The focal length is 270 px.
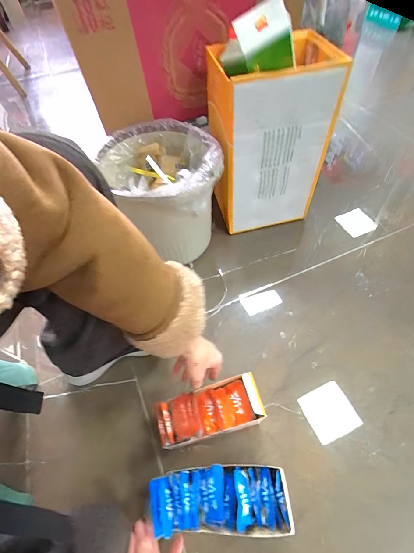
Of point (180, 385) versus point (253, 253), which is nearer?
point (180, 385)

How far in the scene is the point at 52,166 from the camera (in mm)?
240

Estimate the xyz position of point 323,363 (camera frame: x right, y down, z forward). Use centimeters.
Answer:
(25.1, 18.6, 58.7)

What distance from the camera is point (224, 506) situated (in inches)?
16.33

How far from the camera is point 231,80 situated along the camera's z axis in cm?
49.2

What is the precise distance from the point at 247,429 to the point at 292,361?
0.553 ft

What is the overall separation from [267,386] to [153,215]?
43.0 centimetres

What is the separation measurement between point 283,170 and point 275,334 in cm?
38.6

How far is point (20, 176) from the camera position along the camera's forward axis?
0.690ft

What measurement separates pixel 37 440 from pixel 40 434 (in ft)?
0.037

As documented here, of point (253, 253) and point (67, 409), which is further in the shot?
point (253, 253)

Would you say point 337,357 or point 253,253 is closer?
point 337,357

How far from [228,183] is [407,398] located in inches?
23.05

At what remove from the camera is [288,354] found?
61.3 cm

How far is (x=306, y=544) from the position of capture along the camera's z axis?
17.39 inches

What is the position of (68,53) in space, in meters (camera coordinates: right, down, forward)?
(-0.911, -1.467, 1.821)

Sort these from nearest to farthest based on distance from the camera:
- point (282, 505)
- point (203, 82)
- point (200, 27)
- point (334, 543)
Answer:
point (282, 505) < point (334, 543) < point (200, 27) < point (203, 82)

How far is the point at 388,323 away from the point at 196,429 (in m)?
0.484

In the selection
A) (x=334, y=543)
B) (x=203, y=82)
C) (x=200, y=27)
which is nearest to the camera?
(x=334, y=543)

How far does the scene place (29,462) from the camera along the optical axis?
527 mm

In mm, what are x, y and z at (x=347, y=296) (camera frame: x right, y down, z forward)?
(344, 50, 669)

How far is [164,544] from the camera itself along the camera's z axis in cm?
42.7

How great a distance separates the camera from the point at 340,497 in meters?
0.469
